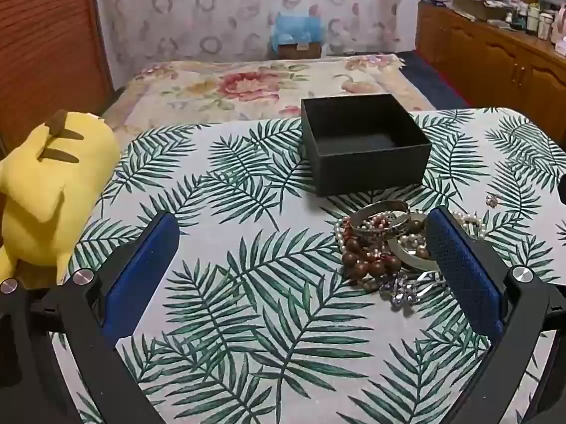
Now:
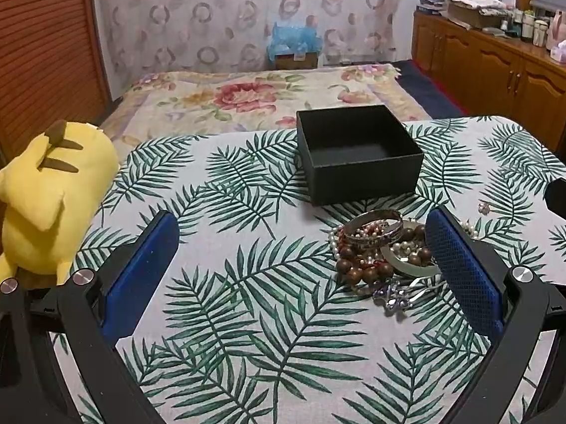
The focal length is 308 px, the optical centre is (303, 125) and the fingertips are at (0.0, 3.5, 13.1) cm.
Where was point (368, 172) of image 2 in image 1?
[374, 162]
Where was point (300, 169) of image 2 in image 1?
[305, 158]
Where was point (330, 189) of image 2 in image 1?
[336, 179]
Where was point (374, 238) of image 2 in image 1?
[381, 230]
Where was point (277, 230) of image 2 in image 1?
[280, 221]
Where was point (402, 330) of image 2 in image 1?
[409, 326]
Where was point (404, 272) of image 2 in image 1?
[412, 265]
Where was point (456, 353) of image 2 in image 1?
[464, 349]
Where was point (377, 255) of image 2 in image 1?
[384, 248]
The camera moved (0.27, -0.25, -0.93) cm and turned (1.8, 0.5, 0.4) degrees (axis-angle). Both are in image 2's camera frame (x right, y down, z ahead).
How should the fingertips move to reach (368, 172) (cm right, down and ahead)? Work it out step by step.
Match in image 1: (374, 162)
Lens distortion: small
Without the rotation = (374, 162) rotated by (-1.8, -0.5, -0.4) degrees = (372, 171)
Shift in x = 372 − 368 = 4 px, too small to triangulate
Depth by eye ≈ 32.0 cm
Right of the camera ≈ 6.9 cm
Down from the camera ≈ 5.0 cm
Offset = (right, down, depth) − fingertips = (6.9, 5.0, 32.0) − (0.0, 3.5, 13.1) = (6.9, 1.5, 18.9) cm
Is that point where the fingertips would close? no
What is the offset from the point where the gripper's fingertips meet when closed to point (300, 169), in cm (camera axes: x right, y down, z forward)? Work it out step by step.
Match in image 1: (305, 158)
Lens distortion: small
Without the rotation = (305, 158) rotated by (-1.8, -0.5, -0.4) degrees = (303, 168)
Shift in x = 303 − 300 = 3 px, too small to triangulate
Depth by eye ≈ 39.8 cm
Right of the camera = (x − centre x) × depth ÷ focal length = (300 − 303) × 39.8 ÷ 308 = -0.4 cm
Down from the camera = (y − centre y) × depth ÷ focal length = (169 − 125) × 39.8 ÷ 308 = 5.7 cm
Offset = (right, down, depth) − fingertips = (-0.4, 5.7, 39.8) − (0.0, 3.5, 13.1) = (-0.4, 2.2, 26.7) cm
Is that point where the fingertips would close? no
